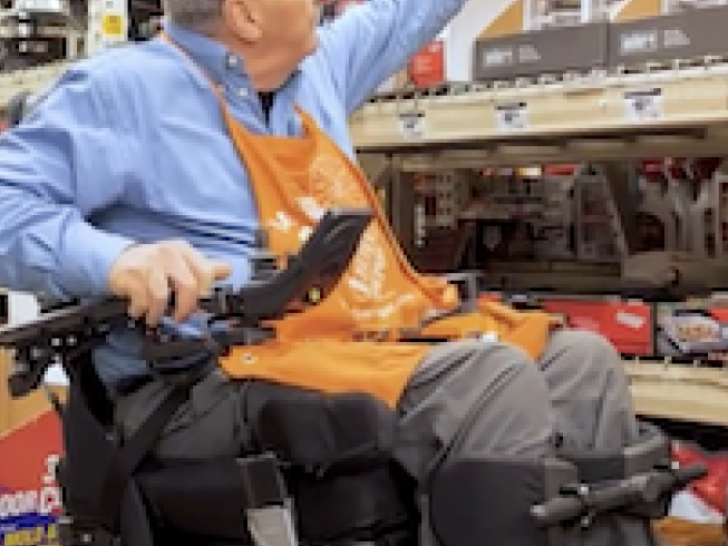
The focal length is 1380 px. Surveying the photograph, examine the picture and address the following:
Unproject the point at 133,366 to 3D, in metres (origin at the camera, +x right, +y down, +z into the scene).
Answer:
(-0.28, 0.11, 1.65)

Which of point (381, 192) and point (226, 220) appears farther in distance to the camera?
point (381, 192)

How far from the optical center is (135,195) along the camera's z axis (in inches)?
66.6

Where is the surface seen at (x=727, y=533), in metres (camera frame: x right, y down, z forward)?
(0.54, 0.39, 2.06)

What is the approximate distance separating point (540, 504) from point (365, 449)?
176mm

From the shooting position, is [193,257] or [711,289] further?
[711,289]

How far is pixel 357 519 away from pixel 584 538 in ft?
0.86

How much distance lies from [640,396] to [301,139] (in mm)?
599

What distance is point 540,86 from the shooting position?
197cm

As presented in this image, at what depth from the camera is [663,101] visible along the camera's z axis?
1797mm

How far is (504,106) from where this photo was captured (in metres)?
2.03

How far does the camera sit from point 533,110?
1980 mm

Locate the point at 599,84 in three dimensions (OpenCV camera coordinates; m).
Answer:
(0.32, -0.26, 1.88)

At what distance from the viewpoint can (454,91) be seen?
2137mm

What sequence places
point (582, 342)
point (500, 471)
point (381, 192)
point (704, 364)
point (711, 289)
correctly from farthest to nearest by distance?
point (381, 192) → point (711, 289) → point (704, 364) → point (582, 342) → point (500, 471)

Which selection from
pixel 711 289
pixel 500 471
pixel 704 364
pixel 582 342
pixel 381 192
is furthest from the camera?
pixel 381 192

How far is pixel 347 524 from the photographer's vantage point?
1375mm

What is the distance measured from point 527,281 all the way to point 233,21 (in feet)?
3.34

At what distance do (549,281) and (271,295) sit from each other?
1.29 m

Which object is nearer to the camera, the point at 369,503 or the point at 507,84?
the point at 369,503

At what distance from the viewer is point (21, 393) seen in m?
1.52

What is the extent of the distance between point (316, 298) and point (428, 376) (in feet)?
0.47

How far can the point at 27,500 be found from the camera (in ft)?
8.81
